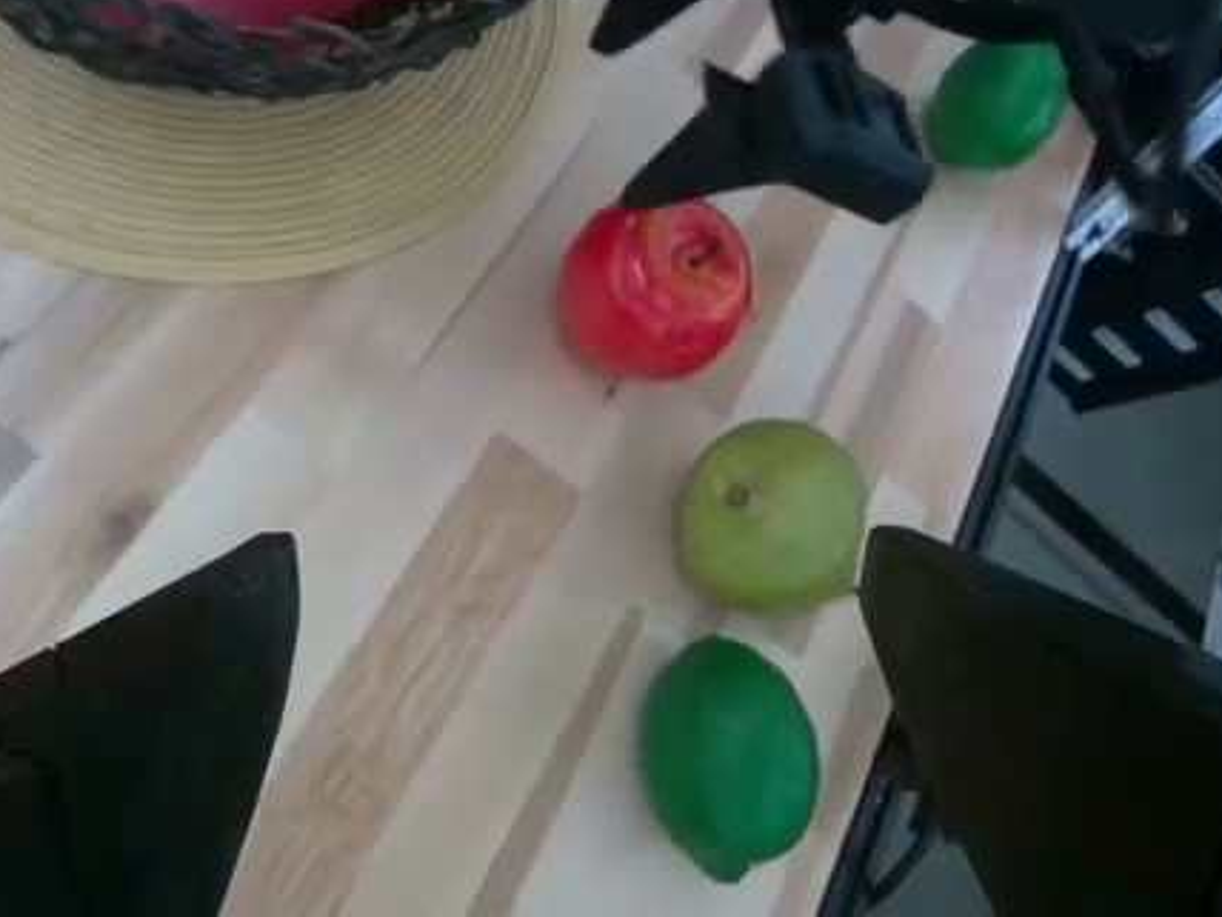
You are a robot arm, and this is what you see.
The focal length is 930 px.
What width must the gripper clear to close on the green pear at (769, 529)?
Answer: 2.9 inches
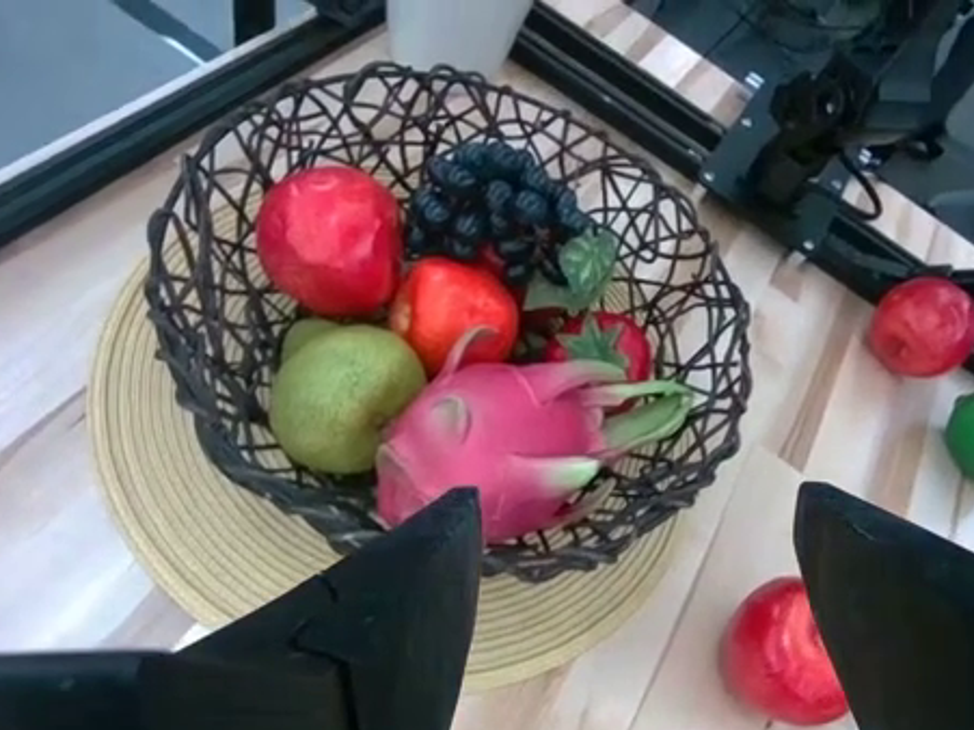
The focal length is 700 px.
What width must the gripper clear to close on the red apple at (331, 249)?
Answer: 2.9 inches
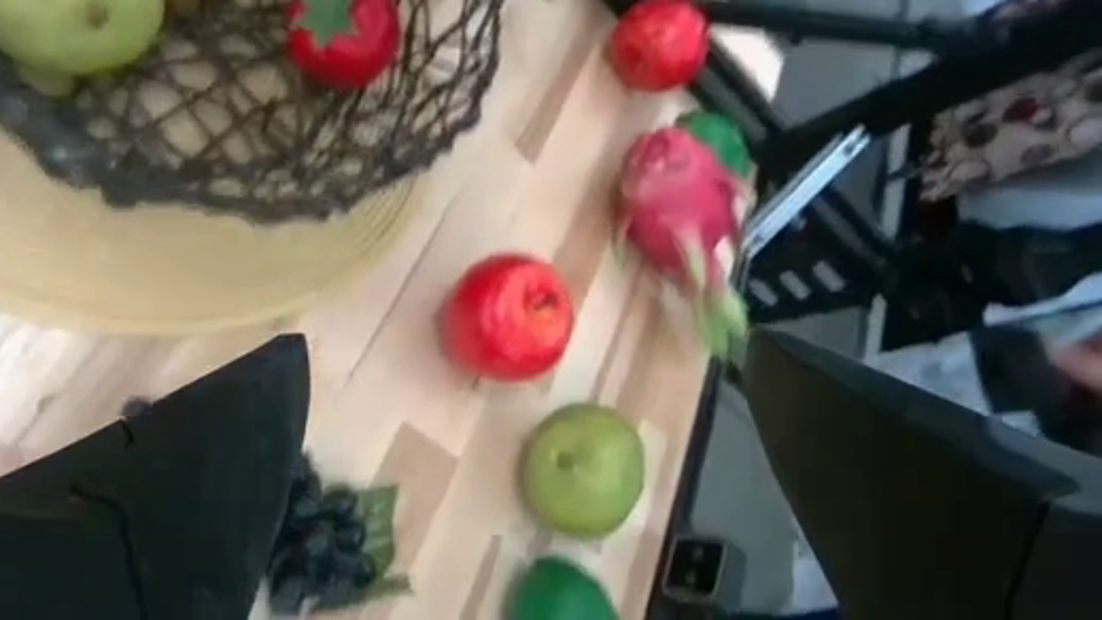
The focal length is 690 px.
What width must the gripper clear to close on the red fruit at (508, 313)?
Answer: 3.1 inches
